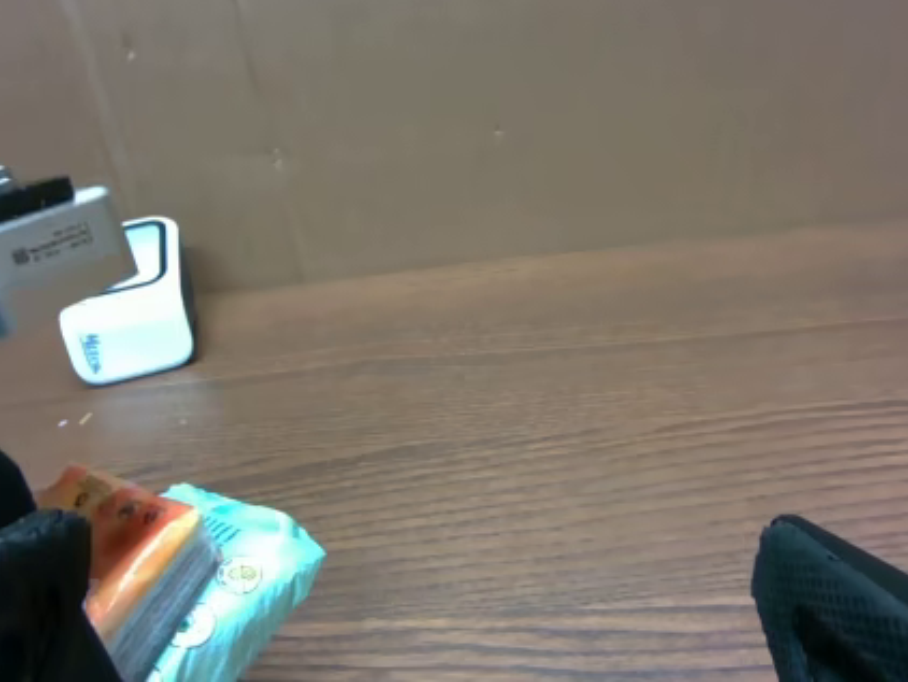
Along the line the hand is pointing, how far ahead of the fingertips does the packets at pixel (110, 521) lie? I need it in centimeters. Roughly is fine. Number only. 7
How far should the hand move laterally to line up with the packets at pixel (110, 521)? I need it in centimeters. Roughly is fine. 9 to the left
